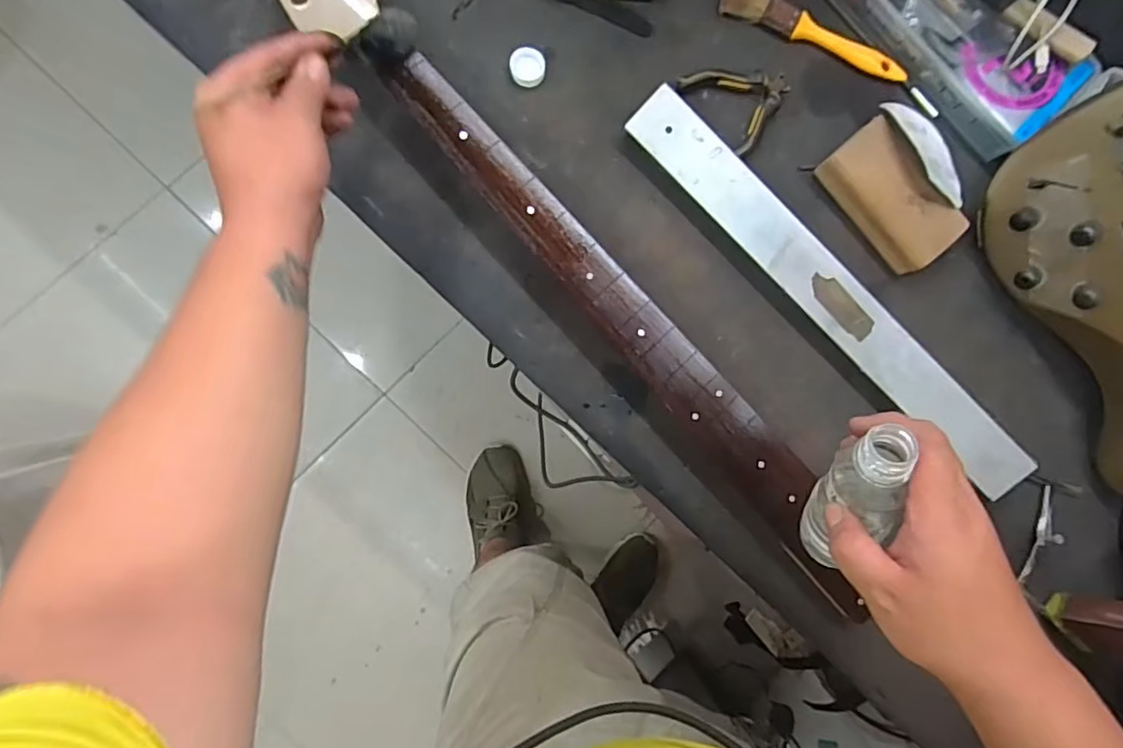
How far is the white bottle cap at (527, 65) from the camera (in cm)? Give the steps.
Endpoints: (527, 45), (527, 89)
Real span ~ 3.9 cm
Apparent span = 89 - 45 = 44 px
Focal length ~ 590 px
Distance = focal length * real span / apparent span = 590 * 3.9 / 44 = 52.3 cm
